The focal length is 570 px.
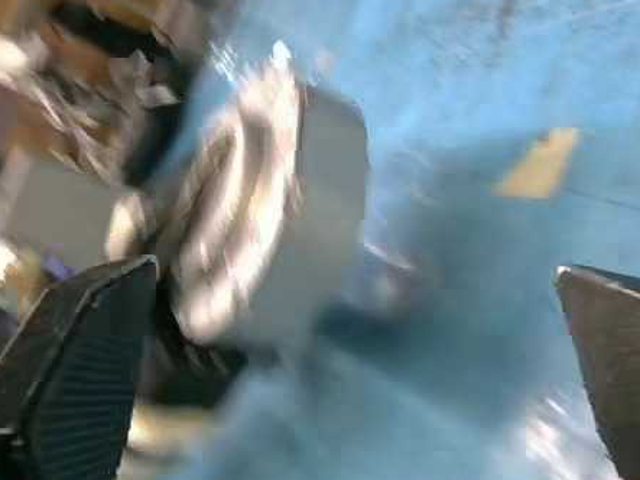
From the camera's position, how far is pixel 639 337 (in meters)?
0.081

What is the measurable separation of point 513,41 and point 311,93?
108mm

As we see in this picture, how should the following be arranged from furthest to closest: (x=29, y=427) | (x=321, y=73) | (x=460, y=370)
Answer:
(x=321, y=73), (x=460, y=370), (x=29, y=427)

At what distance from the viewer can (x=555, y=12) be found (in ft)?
0.676

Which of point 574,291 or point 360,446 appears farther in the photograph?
point 360,446

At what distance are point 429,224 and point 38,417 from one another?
0.597 feet

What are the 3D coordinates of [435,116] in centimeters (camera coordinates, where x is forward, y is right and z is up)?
(24.8, 5.0, 5.3)

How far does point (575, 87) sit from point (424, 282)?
0.084 m

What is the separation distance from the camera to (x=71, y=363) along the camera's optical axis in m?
0.067

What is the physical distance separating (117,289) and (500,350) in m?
0.126

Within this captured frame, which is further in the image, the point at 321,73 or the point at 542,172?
the point at 321,73

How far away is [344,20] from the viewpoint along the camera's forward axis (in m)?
0.382

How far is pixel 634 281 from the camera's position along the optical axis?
9.0 centimetres

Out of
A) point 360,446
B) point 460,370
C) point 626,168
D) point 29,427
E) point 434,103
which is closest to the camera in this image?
point 29,427

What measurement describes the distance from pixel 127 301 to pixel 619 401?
0.245ft

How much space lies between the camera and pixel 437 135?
24.3 centimetres

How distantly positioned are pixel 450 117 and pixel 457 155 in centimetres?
2.1

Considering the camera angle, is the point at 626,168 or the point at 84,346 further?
the point at 626,168

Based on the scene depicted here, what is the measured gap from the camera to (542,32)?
8.20 inches

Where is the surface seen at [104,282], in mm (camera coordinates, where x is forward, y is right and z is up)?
(81, -31, -6)

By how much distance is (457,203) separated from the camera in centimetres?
21.6

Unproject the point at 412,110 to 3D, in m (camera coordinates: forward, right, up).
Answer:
(0.267, 0.043, 0.060)

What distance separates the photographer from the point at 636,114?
0.163 metres
